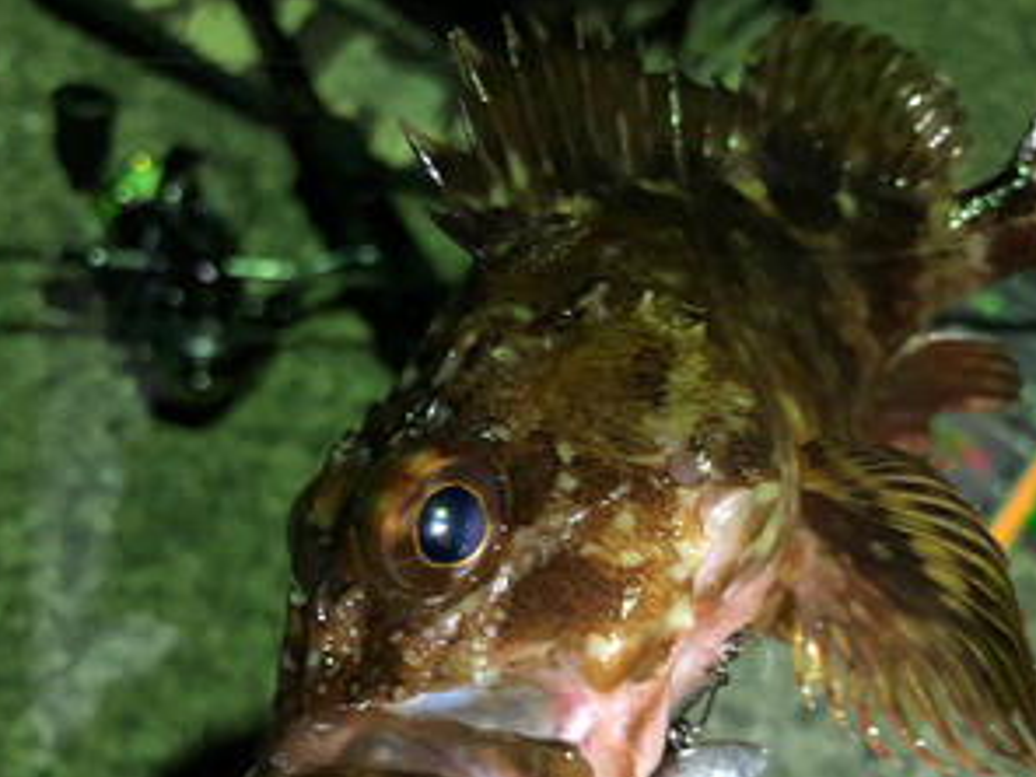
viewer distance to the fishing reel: 38.7 cm
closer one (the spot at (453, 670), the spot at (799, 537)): the spot at (453, 670)
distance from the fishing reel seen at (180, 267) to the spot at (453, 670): 23.7 cm
